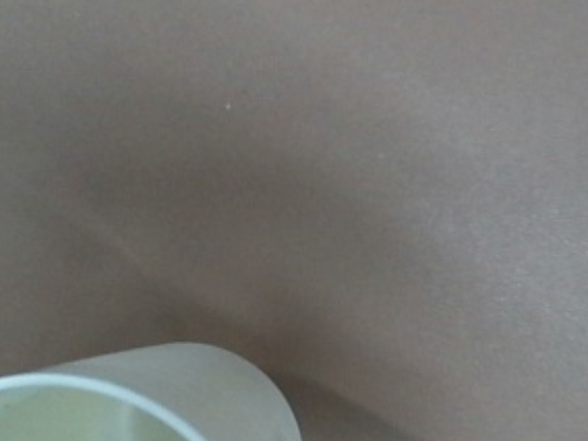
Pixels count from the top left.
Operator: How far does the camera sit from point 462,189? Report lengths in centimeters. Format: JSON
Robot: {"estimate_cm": 21.8}
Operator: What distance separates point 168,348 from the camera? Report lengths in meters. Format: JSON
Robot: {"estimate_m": 0.209}
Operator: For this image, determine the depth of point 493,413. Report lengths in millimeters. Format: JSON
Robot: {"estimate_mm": 219}
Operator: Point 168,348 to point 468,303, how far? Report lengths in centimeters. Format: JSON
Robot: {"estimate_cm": 8.2}
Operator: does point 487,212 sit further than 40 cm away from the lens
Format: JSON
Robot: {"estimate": false}
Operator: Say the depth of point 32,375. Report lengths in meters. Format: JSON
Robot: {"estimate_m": 0.138}
